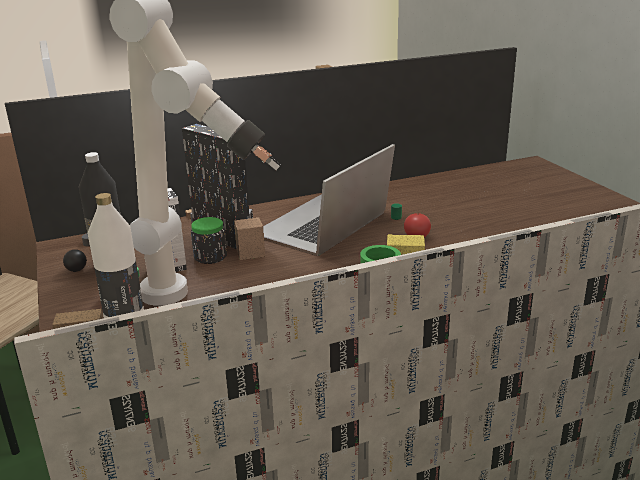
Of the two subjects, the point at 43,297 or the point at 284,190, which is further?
the point at 284,190

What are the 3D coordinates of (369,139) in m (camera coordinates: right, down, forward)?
(0.177, -0.360, 2.435)

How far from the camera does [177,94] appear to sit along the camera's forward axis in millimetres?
1324

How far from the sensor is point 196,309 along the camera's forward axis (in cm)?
125.0

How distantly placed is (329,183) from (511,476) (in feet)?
3.012

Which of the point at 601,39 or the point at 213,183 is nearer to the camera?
the point at 213,183

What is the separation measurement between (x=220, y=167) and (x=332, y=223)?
330 millimetres

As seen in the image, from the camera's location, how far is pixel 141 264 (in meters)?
1.801

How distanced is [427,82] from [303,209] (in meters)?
0.732

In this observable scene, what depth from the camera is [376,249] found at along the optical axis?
1.752 meters

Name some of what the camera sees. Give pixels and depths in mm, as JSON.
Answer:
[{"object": "jar", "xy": [208, 240], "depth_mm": 1758}, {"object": "box", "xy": [249, 238], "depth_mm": 1788}]

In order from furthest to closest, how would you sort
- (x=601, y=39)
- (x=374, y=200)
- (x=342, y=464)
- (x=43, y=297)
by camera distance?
(x=601, y=39)
(x=374, y=200)
(x=43, y=297)
(x=342, y=464)

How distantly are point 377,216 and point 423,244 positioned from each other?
0.940 feet

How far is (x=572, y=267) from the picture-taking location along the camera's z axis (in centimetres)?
157.7

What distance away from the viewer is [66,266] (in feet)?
5.729

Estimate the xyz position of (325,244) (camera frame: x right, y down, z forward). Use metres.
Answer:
(0.015, 0.012, 1.822)

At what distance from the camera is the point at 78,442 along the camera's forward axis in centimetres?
127.0

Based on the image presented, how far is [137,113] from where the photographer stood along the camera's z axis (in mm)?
1419
